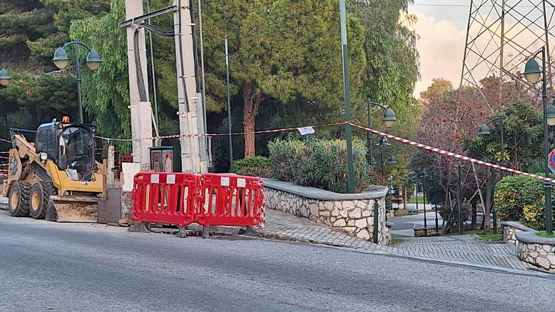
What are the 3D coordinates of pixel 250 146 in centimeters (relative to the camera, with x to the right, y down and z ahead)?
(-122, -46, 3833)

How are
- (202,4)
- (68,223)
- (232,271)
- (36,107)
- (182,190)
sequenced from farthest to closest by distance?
1. (36,107)
2. (202,4)
3. (68,223)
4. (182,190)
5. (232,271)

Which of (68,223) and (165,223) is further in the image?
(68,223)

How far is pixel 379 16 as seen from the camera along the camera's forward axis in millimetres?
41707

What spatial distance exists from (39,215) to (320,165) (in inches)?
329

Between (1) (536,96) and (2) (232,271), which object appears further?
(1) (536,96)

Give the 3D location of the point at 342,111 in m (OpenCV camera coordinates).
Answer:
(3.10, -2.15, 39.66)

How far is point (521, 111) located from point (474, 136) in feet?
15.4

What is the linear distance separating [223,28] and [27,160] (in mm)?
13871

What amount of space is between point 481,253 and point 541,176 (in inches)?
105

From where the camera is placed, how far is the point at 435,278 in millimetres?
12537

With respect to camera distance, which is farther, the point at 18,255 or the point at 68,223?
the point at 68,223

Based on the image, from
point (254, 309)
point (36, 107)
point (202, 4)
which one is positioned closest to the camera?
point (254, 309)

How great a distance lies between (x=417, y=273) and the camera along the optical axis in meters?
13.1

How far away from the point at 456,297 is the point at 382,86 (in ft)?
102

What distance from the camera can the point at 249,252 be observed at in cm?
1531

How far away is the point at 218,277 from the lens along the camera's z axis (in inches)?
468

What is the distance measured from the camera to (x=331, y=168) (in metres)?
25.4

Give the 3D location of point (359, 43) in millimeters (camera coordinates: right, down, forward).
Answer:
(3649, -4952, 36682)

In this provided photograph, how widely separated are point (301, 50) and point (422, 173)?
1158 centimetres

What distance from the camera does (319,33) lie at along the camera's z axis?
1414 inches

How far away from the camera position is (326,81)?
120 ft

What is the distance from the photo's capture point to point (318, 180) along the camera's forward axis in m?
25.7
